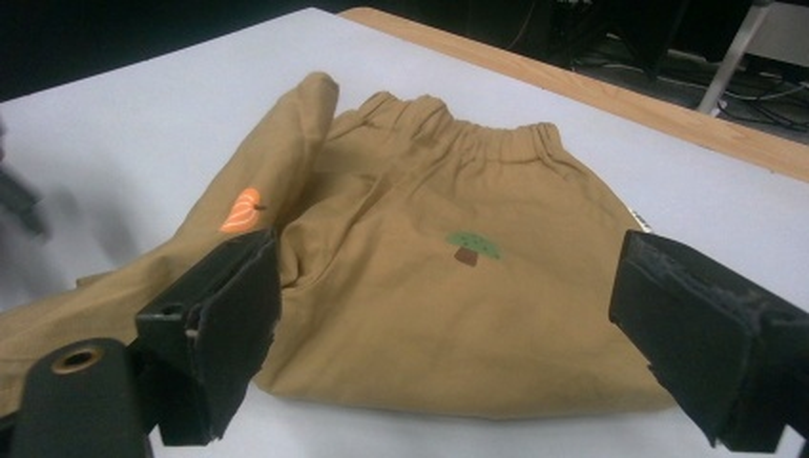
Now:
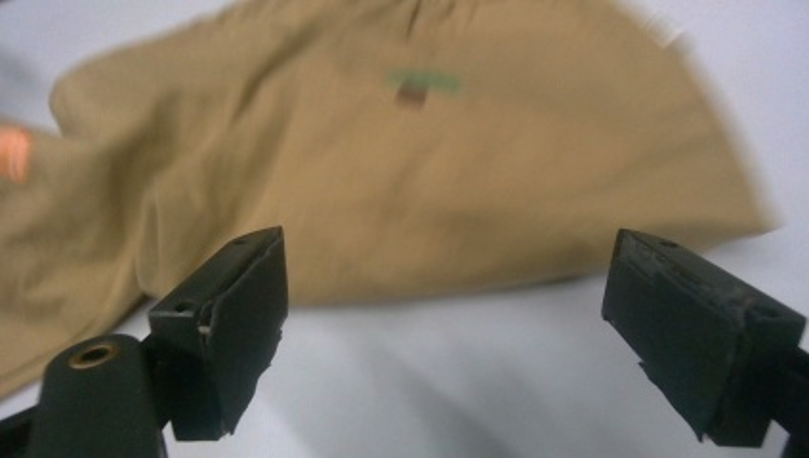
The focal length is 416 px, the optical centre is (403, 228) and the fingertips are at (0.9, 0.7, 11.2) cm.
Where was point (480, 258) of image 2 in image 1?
[506, 393]
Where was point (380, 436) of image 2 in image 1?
out of view
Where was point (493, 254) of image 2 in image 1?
[516, 391]
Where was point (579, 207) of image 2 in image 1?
[580, 361]
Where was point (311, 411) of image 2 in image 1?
out of view
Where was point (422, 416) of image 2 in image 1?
out of view
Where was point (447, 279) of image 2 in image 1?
[479, 407]
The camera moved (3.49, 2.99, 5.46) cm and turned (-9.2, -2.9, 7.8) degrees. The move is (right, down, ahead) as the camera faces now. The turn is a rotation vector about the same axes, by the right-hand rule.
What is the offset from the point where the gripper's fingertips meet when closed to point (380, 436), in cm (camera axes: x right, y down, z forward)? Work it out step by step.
In image 1: out of view, so can't triangulate
Depth by eye: about 12.3 cm
Right of the camera = (x - centre x) * depth / focal length = (380 - 403) * 12.3 / 416 = -0.7 cm
Down from the camera = (y - centre y) * depth / focal length = (436 - 228) * 12.3 / 416 = 6.2 cm
From the fingertips = (right, down, depth) - fingertips = (-0.7, 6.2, 12.3) - (0.9, 0.7, 11.2) = (-1.6, 5.5, 1.1) cm
Would the fingertips close on that exact spot? no
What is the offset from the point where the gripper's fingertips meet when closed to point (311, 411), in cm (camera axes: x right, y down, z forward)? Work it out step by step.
In image 1: out of view, so can't triangulate
Depth by eye: about 13.0 cm
Right of the camera = (x - centre x) * depth / focal length = (311 - 403) * 13.0 / 416 = -2.9 cm
Down from the camera = (y - centre y) * depth / focal length = (411 - 228) * 13.0 / 416 = 5.7 cm
From the fingertips = (right, down, depth) - fingertips = (-2.9, 5.7, 13.0) - (0.9, 0.7, 11.2) = (-3.8, 5.0, 1.8) cm
Would the fingertips close on that exact spot? no
